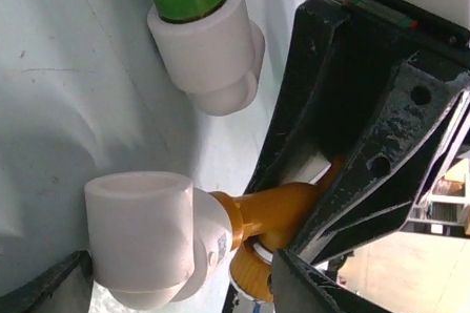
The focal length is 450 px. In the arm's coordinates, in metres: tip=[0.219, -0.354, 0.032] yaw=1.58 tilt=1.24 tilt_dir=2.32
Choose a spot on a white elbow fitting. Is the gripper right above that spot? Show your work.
White elbow fitting: pixel (160, 246)
Going straight down, the gripper lands at: (176, 256)
Error right in the picture ≈ -0.015 m
Error up in the picture ≈ 0.008 m
Picture right, in the arm's axes = (cos(yaw), sin(yaw)) = (cos(1.58), sin(1.58)) = (-0.009, 1.000)
Picture up, in the arm's axes = (-sin(yaw), cos(yaw)) = (-1.000, -0.009)
Move = error right · picture right + error up · picture up = -0.015 · (-0.009, 1.000) + 0.008 · (-1.000, -0.009) = (-0.008, -0.015) m
New position = tip + move = (0.219, -0.354) + (-0.008, -0.015) = (0.211, -0.369) m
Length of the move = √((-0.008)² + (-0.015)²) = 0.017 m
Lined up (within 0.02 m)? 0.017 < 0.02, so yes
